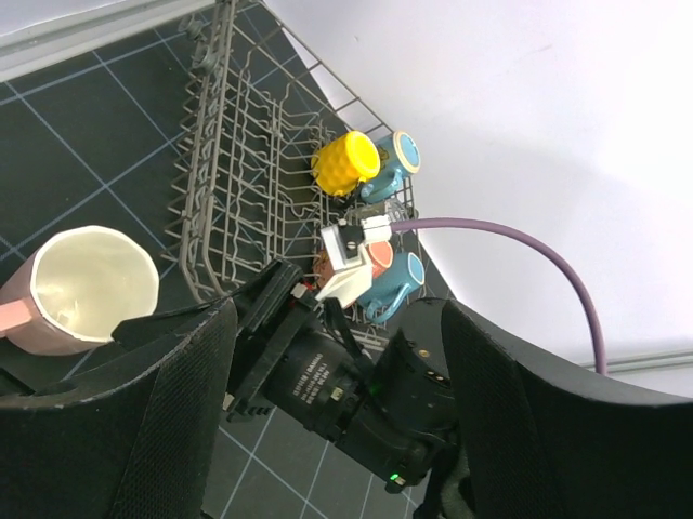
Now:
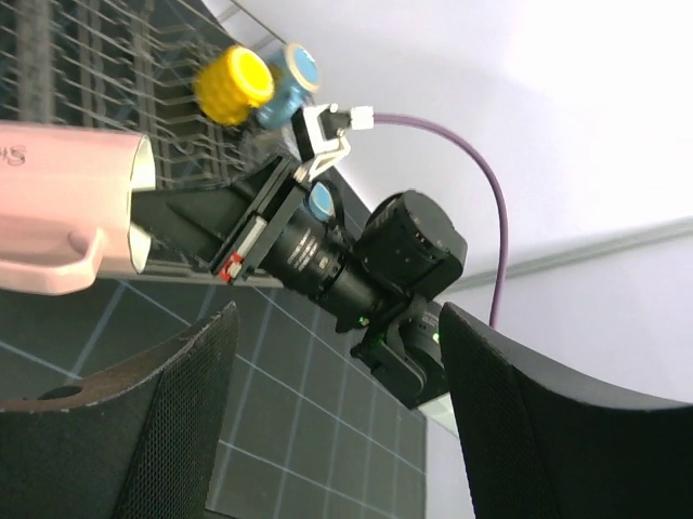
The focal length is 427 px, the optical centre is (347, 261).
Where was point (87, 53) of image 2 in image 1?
[236, 129]
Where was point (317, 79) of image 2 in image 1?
[418, 162]
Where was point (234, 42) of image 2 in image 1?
[347, 128]
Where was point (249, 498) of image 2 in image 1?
out of view
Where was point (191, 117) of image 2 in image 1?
[306, 186]
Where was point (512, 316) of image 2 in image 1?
hidden
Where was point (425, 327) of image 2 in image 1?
hidden
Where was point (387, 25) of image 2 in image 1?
[486, 120]
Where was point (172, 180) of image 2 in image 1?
[286, 238]
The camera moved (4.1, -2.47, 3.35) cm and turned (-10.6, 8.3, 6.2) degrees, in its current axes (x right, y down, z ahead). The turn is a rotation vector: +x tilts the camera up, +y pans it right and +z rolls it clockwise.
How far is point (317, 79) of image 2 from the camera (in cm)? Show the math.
Same point in image 1: (418, 162)
Lens distortion: small
With the camera's turn undone = (418, 162) rotated by (10.6, -8.3, -6.2) degrees = (342, 72)
Disparity in x = 342 − 317 = 25 px
Pixels from centre = 342 − 347 = -5 px
Depth = (focal length × move right − pixels from centre × move ahead) / disparity = (427 × 4.1 − (-5) × 3.35) / 25 = (1750.7 − (-16.75)) / 25 = 1767.45 / 25 = 70.7 cm
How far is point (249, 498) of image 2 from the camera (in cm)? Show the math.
Same point in image 1: out of view, so can't triangulate
Depth by eye ≈ 52.6 cm
